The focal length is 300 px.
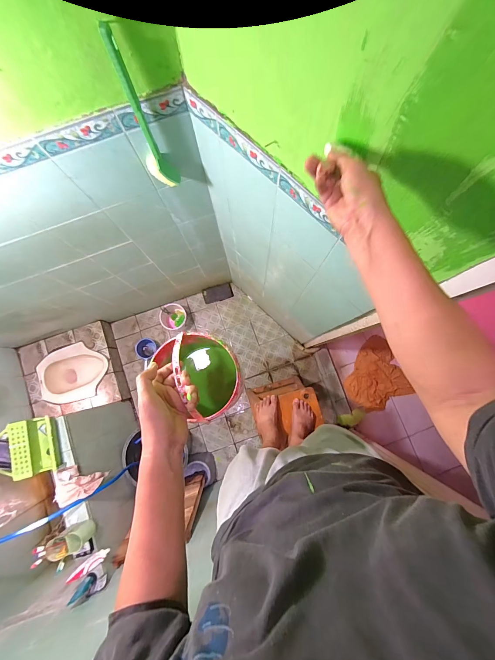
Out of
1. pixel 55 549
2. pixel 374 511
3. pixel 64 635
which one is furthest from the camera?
pixel 55 549

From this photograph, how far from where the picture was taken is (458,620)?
17.1 centimetres

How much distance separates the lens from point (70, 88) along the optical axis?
650 millimetres

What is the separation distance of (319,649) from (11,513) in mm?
2327

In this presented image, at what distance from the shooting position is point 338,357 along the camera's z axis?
2.20 m

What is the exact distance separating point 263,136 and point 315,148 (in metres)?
0.16

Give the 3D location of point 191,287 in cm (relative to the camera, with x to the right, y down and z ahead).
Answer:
(-41.7, -31.1, 218.8)

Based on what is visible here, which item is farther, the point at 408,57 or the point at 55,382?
the point at 55,382

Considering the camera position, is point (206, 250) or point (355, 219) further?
point (206, 250)

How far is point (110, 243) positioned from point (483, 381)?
1.36 metres

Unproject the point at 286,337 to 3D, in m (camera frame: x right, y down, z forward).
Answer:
(0.296, 0.059, 2.275)

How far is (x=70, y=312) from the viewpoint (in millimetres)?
1935

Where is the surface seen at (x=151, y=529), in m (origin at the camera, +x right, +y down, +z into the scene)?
(-0.123, 0.255, 0.379)

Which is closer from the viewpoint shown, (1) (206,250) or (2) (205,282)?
(1) (206,250)

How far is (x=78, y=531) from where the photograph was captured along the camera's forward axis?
51.92 inches

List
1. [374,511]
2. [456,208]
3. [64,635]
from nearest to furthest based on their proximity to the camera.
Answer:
[374,511] → [456,208] → [64,635]

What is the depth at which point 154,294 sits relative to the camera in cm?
213.5

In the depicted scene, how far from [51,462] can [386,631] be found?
1.67 meters

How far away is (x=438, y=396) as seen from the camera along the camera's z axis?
0.34 meters

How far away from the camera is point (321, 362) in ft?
7.23

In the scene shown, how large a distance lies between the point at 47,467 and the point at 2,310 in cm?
89.4

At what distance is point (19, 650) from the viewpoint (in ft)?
3.88

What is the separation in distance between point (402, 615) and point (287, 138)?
71.3 centimetres
